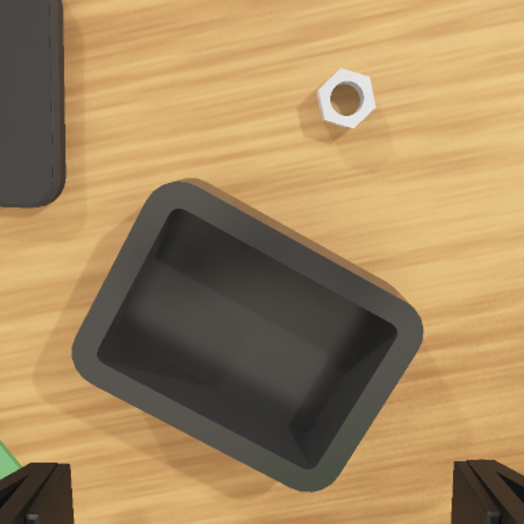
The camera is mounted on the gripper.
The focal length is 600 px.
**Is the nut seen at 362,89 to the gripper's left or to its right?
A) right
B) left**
A

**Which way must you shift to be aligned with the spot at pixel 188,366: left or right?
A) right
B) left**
B

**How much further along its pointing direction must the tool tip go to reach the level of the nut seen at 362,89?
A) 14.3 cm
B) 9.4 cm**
B

